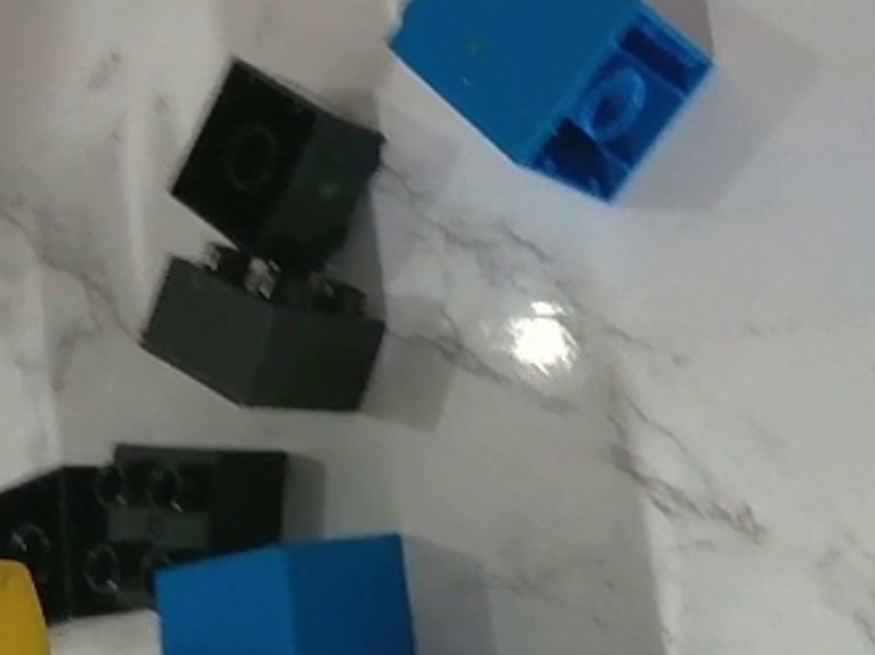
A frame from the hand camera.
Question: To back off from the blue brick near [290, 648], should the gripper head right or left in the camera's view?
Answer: right

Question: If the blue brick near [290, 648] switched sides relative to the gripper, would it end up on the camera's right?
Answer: yes

